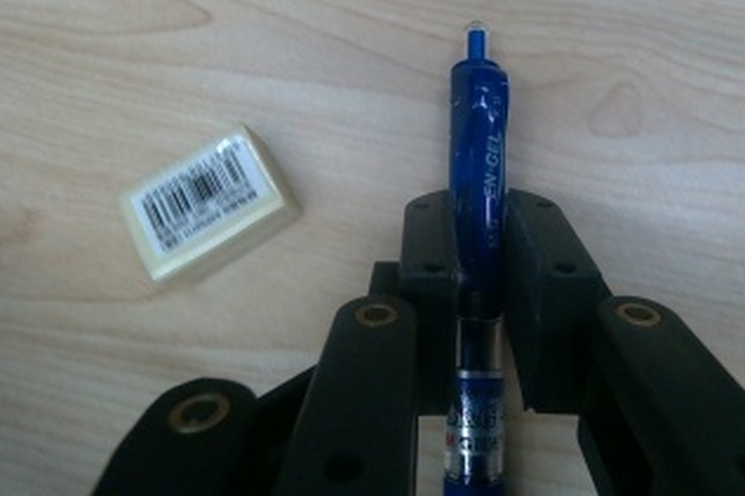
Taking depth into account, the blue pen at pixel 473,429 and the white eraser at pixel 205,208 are three inches apart.
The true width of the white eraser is one inch.
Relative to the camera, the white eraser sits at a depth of four inches.
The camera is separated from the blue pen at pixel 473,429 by three inches.
